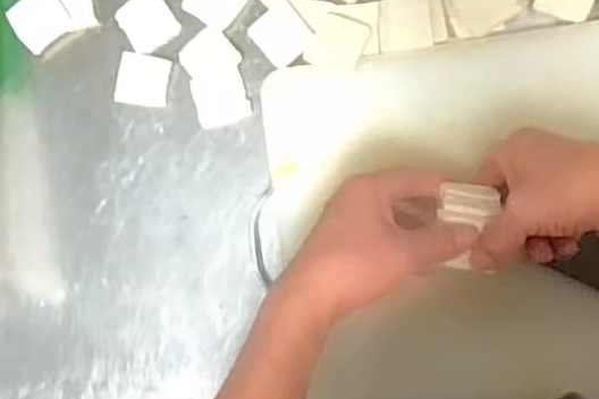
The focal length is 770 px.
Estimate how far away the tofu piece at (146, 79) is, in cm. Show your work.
Endpoints: (116, 76), (169, 84)
True span: about 4.5 cm
Apparent span = sqrt((169 - 116)^2 + (84 - 76)^2) = 54 px
Depth = focal length * true span / apparent span = 770 * 4.5 / 54 = 64.2 cm
